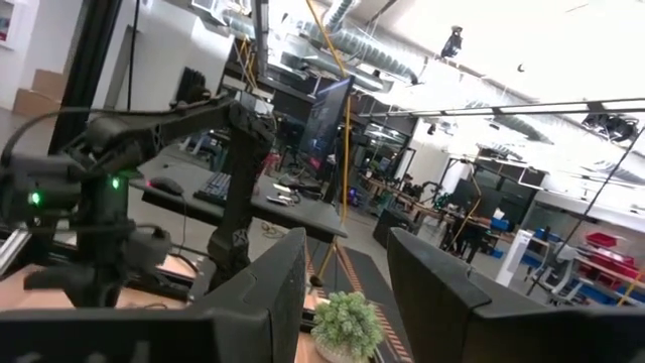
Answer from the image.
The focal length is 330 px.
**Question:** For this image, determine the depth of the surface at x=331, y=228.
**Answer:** about 1178 millimeters

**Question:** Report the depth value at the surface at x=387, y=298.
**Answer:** about 3140 millimeters

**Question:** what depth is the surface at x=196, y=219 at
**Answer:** about 1118 millimeters

